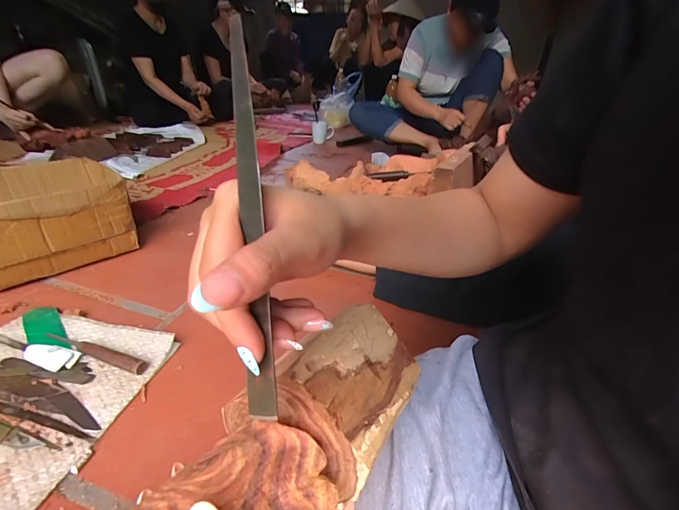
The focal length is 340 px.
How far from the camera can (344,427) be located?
0.612 ft

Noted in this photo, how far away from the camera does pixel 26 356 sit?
0.48 meters

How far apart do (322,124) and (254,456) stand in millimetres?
1850

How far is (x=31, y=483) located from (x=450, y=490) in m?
0.42

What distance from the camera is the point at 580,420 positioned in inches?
8.91

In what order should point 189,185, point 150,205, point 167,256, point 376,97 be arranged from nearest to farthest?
point 167,256, point 150,205, point 189,185, point 376,97

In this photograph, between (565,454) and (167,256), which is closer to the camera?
(565,454)

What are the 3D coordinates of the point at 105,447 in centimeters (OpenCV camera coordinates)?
(-26.6, 21.8, 38.7)

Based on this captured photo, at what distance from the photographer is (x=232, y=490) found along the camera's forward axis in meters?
0.14

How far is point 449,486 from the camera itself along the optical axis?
0.763 ft

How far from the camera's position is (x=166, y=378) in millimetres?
474

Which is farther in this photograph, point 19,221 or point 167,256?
point 167,256

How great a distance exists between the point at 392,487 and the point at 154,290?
577 millimetres

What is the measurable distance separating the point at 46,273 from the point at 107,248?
11.0 centimetres

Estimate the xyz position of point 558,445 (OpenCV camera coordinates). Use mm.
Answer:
(142, 123, 221)

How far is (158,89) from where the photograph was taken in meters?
2.01

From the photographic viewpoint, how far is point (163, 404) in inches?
17.32

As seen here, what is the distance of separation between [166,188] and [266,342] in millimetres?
1128

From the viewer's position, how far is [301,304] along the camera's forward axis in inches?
7.53

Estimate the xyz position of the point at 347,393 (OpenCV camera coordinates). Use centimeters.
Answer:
(0.5, 8.2, 20.2)

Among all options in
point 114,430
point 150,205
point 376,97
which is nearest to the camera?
point 114,430

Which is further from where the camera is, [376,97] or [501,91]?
[376,97]

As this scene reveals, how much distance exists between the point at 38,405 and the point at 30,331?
0.17 m
